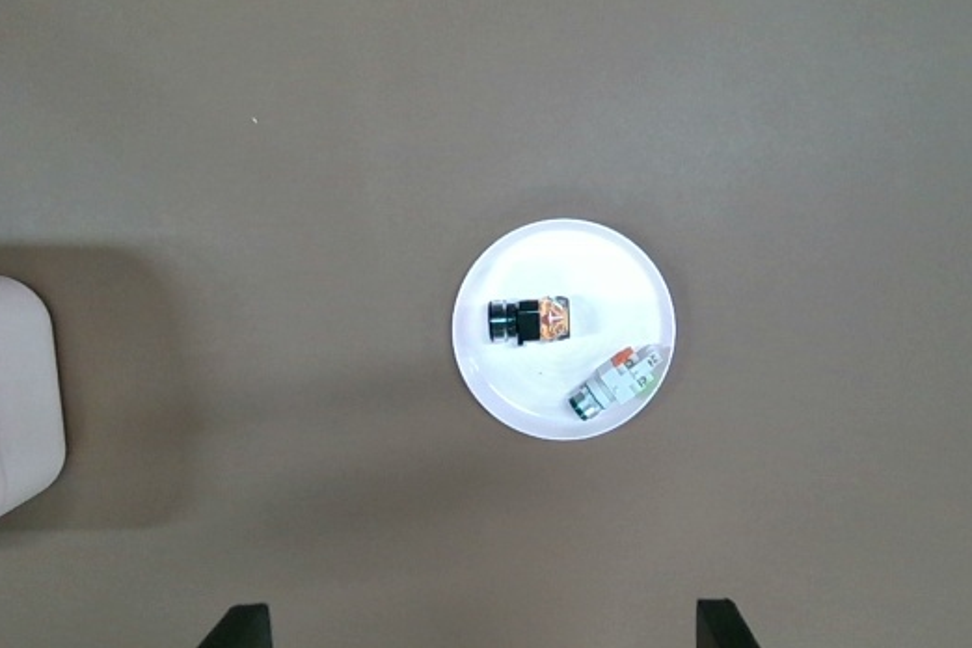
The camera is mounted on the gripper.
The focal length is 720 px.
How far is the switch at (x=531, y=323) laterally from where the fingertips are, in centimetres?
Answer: 1.5 centimetres right.
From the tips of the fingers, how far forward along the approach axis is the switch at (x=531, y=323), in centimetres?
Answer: About 44.2 centimetres.
